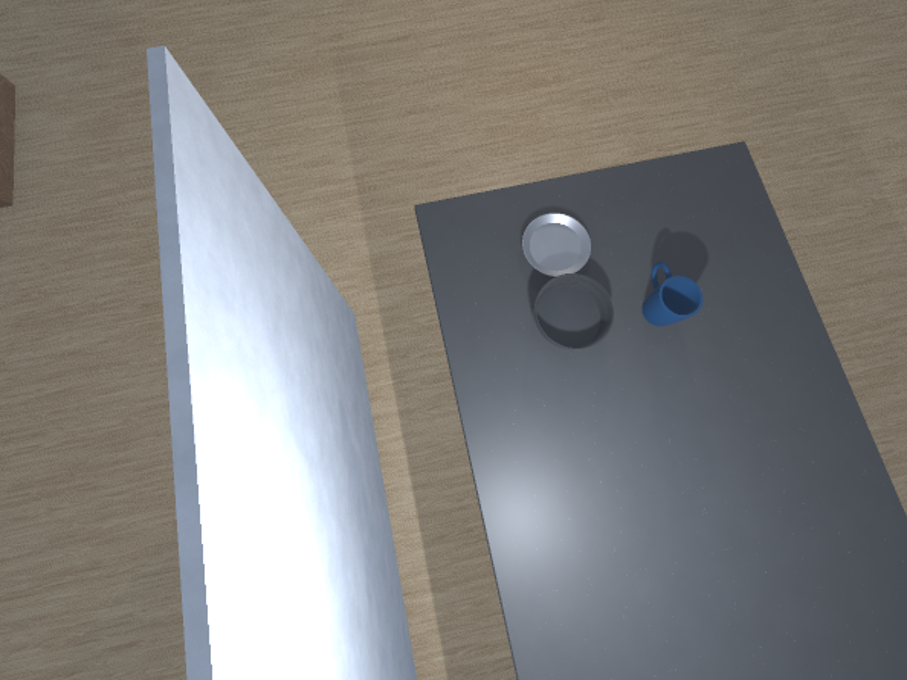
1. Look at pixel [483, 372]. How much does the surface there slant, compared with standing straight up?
90 degrees
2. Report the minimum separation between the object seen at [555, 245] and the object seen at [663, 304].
11.8 cm
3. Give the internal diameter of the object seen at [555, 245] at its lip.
13.2 cm
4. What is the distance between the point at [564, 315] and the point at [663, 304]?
17.5 cm
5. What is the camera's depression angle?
78 degrees
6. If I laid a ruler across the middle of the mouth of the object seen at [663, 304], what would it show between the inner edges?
6.7 cm
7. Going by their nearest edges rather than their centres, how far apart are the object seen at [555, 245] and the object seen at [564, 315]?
1.2 cm
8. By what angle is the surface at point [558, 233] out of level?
0 degrees
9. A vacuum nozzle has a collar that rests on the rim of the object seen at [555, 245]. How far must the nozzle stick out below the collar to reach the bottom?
1.1 cm
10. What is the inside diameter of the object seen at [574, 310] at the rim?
13.9 cm
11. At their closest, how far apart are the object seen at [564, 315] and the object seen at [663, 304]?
6.8 cm
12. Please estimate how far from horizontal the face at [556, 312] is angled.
0 degrees
